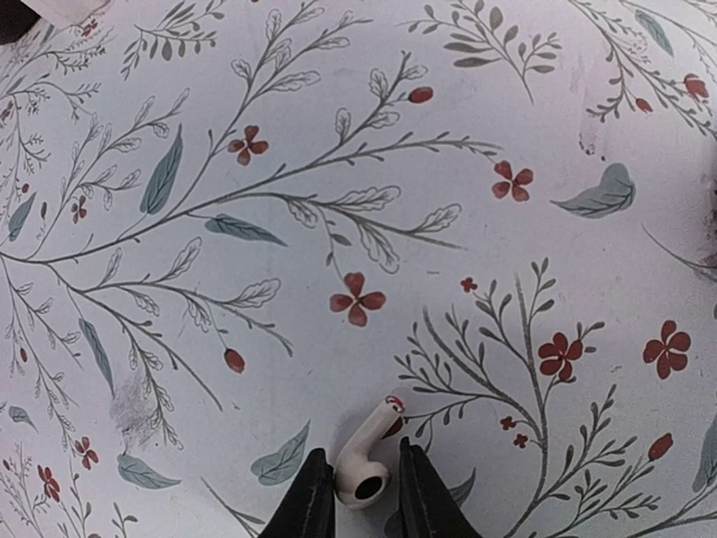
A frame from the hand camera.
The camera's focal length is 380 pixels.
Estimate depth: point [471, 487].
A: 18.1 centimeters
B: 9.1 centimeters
B
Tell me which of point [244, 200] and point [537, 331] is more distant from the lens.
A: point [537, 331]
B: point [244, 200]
B
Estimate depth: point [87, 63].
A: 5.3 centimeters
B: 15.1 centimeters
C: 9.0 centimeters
B
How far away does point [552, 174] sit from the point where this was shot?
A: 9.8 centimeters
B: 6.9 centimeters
A
